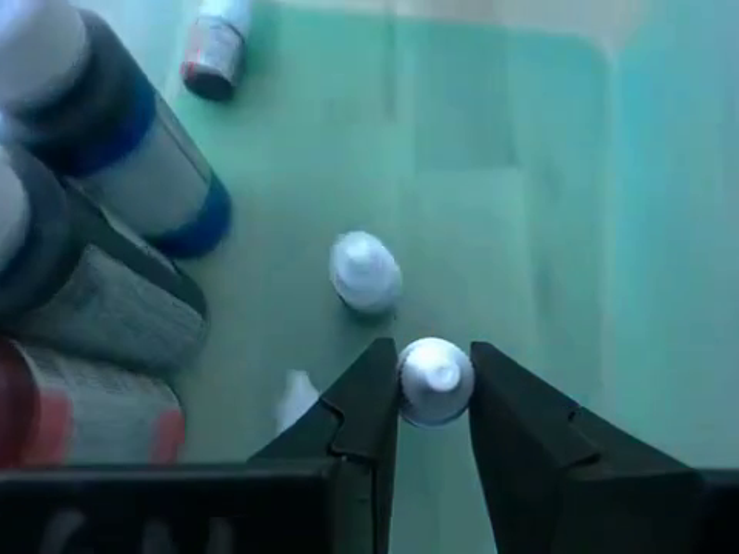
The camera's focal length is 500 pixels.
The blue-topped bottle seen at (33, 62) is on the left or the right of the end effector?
left

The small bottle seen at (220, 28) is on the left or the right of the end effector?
left

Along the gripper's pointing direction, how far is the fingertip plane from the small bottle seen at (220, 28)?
0.115 meters

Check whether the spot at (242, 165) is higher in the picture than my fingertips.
yes

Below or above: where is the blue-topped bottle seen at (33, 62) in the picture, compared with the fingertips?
above

